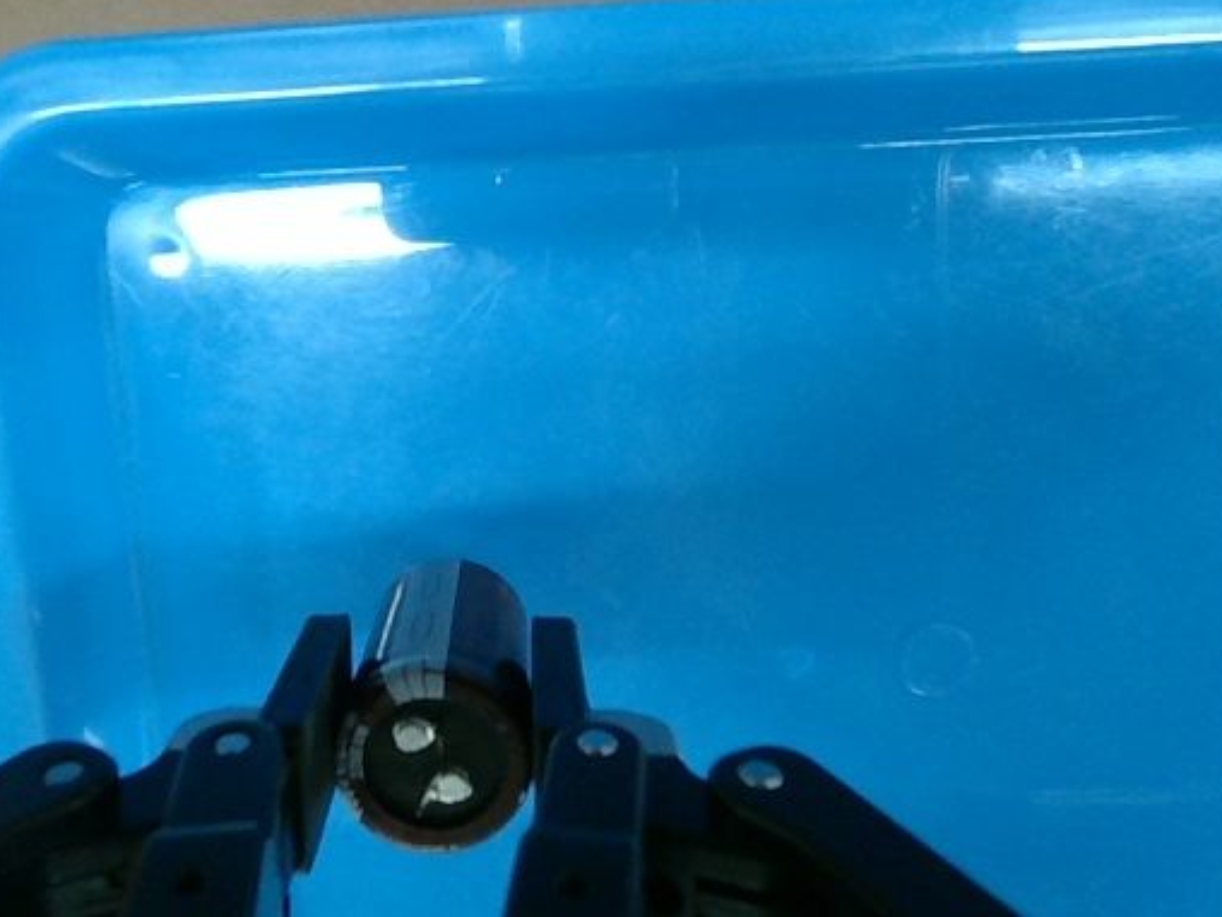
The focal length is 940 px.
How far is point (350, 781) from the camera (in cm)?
13.5
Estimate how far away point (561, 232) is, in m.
0.18
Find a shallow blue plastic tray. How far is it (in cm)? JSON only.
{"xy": [807, 330], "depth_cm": 18.6}
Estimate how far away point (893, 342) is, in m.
0.19
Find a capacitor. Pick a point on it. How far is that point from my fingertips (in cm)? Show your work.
Where the fingertips would meet: pixel (437, 705), depth ≈ 16.4 cm
Capacitor: pixel (436, 725), depth ≈ 13.2 cm
Ahead = object depth - fingertip depth = 13.2 - 16.4 = -3.2 cm
Right of the fingertips ≈ 0.2 cm
Down from the fingertips ≈ -0.9 cm
Distance = √(ahead² + right² + down²) = √((-3.2)² + 0.2² + (-0.9)²) = 3.3 cm
